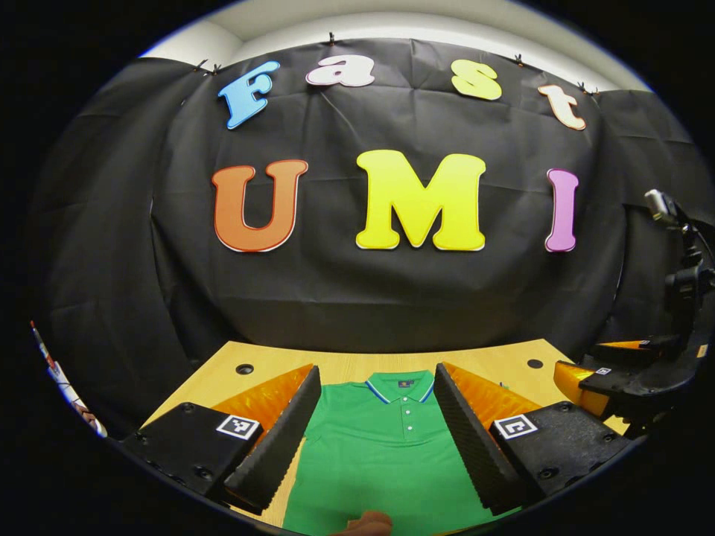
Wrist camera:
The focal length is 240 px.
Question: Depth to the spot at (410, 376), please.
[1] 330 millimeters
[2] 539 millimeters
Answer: [2]

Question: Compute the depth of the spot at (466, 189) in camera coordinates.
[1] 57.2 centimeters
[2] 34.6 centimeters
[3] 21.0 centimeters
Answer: [1]

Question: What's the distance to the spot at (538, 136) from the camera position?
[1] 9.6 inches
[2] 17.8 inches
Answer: [2]

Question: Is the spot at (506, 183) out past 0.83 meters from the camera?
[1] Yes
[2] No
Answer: [2]

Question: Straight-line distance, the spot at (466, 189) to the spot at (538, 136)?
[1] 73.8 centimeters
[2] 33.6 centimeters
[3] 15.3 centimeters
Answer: [2]

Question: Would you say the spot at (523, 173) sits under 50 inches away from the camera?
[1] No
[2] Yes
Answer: [2]

